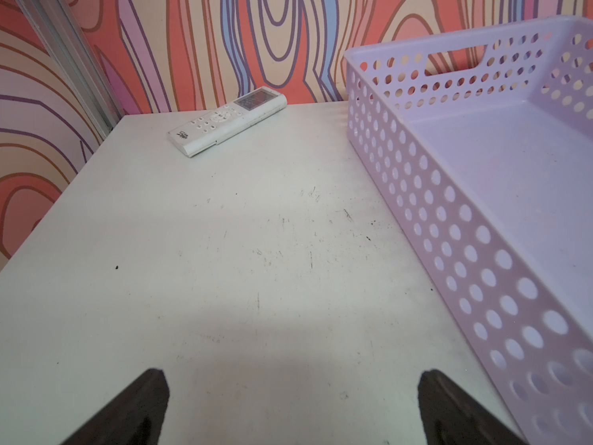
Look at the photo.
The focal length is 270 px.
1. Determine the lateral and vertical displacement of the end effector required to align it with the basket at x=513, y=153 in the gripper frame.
right by 0.233 m and up by 0.034 m
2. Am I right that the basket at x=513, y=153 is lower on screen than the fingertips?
no
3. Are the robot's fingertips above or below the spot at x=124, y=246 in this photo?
below
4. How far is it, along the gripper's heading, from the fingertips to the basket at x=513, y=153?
0.221 m
